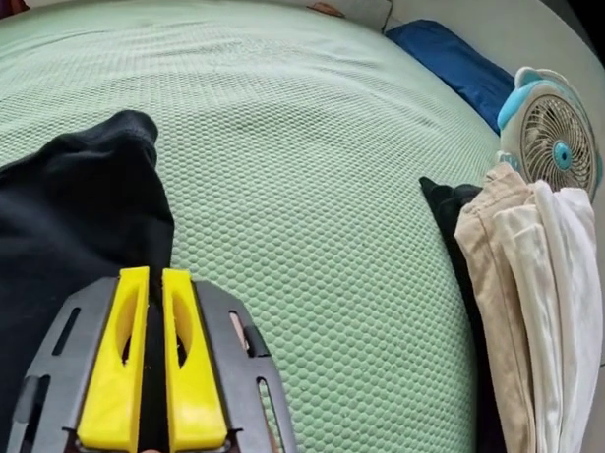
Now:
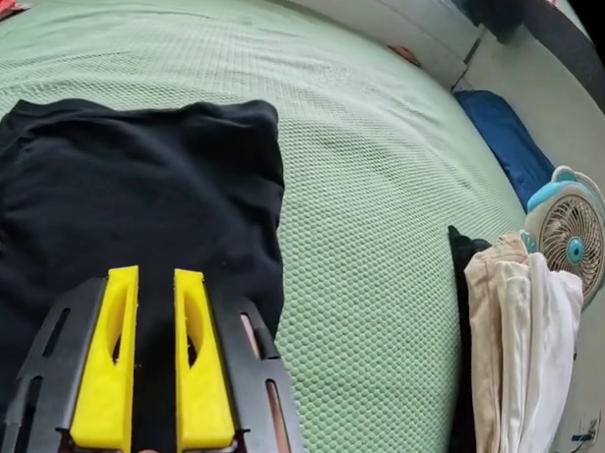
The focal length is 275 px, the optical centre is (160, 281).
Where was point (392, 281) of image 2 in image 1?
[363, 286]
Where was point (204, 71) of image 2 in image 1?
[85, 92]
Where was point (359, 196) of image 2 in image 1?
[296, 181]
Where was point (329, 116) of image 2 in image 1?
[240, 94]
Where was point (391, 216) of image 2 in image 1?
[344, 194]
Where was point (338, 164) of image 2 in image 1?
[261, 149]
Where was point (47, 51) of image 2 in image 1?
out of view
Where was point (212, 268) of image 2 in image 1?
hidden
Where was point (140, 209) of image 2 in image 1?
[6, 299]
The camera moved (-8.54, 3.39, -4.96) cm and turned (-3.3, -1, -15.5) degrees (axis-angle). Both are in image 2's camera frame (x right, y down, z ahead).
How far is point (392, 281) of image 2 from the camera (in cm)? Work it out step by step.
Match in image 1: (363, 286)
Lens distortion: too large to triangulate
Depth ≈ 21.9 cm
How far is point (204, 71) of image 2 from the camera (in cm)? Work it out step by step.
Match in image 1: (85, 92)
Lens distortion: too large to triangulate
Depth ≈ 33.8 cm
